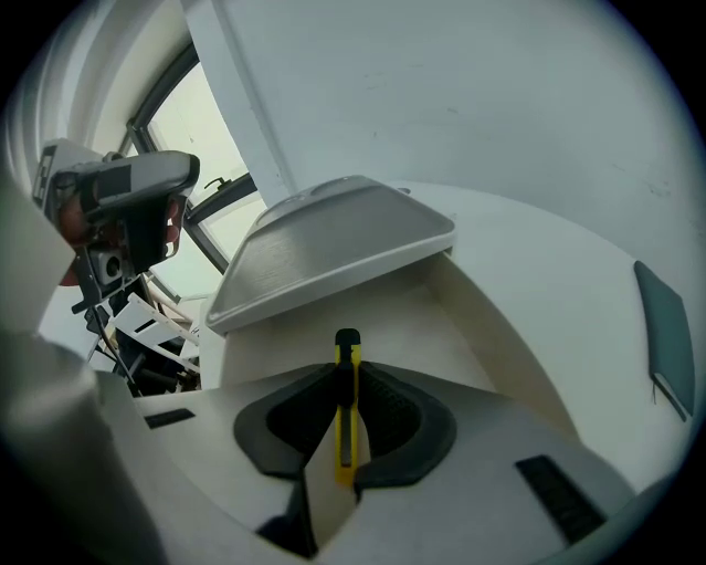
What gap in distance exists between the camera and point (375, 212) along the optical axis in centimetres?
14.9

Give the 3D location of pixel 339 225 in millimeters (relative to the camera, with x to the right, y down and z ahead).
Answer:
(-12, -53, 148)

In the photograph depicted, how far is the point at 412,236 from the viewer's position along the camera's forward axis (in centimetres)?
11.2

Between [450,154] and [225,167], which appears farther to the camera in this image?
[225,167]

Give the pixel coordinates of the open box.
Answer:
(485, 297)

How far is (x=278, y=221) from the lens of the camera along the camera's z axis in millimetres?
199

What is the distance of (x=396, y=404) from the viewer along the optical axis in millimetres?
70

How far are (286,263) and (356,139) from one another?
482 mm

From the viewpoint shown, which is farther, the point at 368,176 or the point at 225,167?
the point at 225,167

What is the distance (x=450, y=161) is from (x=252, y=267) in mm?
584

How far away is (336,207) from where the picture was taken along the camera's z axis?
0.590 ft

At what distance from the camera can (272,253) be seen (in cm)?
14.5

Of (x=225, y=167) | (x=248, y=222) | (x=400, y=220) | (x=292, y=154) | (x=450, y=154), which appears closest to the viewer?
(x=400, y=220)

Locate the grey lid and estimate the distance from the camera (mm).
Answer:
[329, 239], 136 mm

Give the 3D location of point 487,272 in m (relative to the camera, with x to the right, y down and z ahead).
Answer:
(0.155, -0.011, 0.161)

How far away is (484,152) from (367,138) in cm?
36.2

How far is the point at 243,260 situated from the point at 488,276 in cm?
26.6

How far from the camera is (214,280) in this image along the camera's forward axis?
135.4 centimetres

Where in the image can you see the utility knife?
(346, 409)

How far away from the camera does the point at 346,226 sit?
14.4 cm
